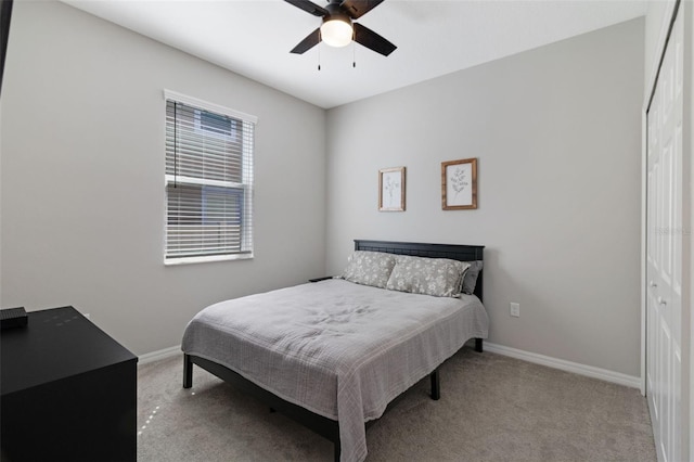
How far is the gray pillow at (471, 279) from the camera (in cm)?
317.6
